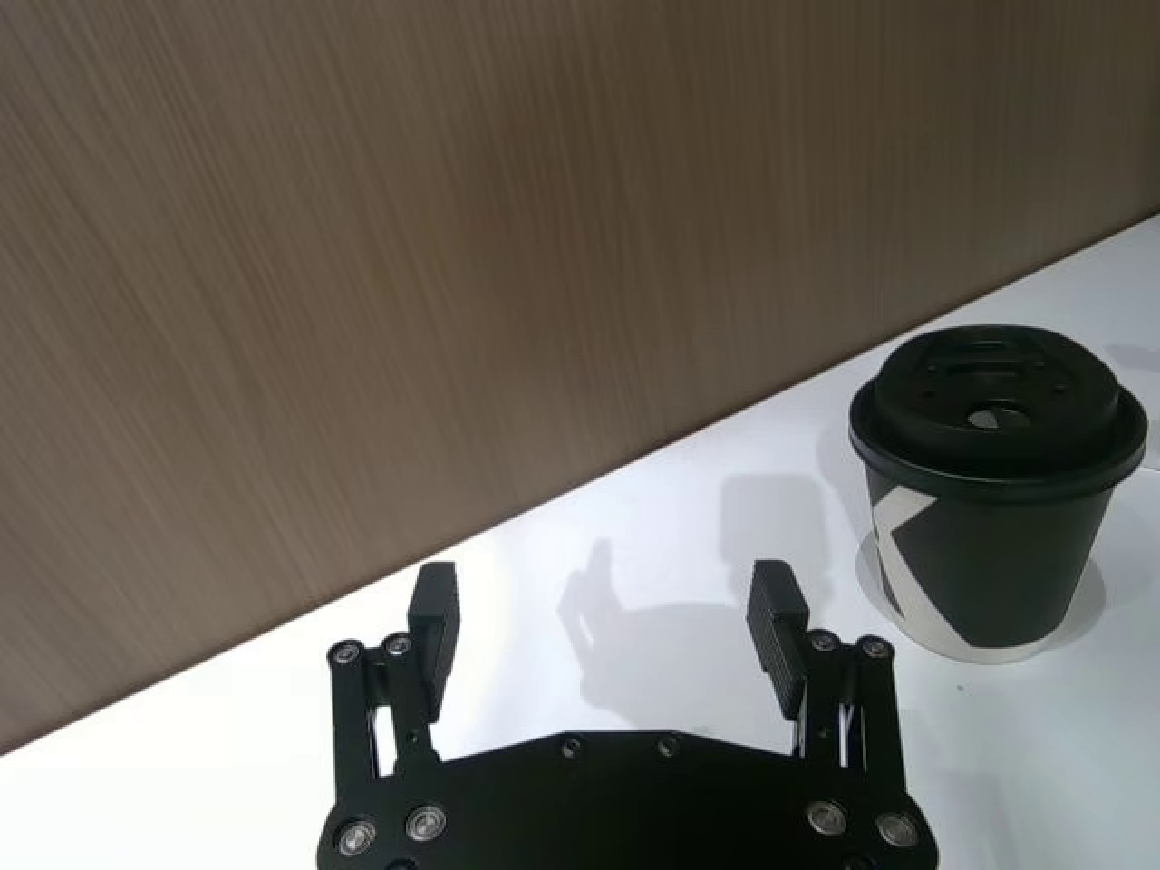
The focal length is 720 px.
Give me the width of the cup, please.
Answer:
8.9 centimetres
